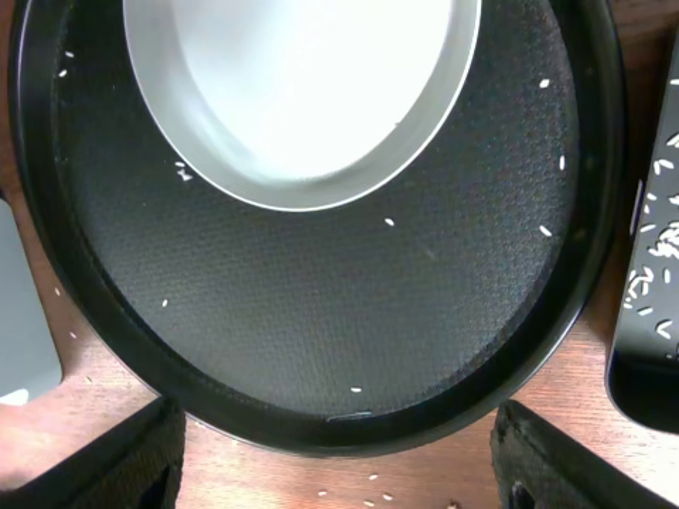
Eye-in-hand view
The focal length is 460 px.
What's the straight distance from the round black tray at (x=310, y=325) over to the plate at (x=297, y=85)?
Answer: 14.5cm.
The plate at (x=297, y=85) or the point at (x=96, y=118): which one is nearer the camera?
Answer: The plate at (x=297, y=85).
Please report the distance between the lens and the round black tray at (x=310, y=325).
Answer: 29.4cm.
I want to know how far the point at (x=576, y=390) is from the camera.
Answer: 25.1cm.
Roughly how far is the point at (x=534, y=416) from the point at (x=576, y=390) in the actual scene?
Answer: 19.8cm.
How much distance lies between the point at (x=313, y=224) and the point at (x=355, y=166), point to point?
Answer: 4.5cm.
